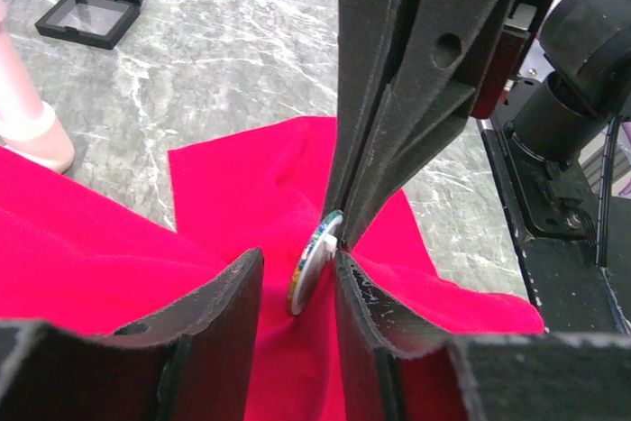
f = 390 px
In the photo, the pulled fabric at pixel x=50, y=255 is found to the left of the gripper.
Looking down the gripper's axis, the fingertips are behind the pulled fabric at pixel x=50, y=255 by 4 centimetres.
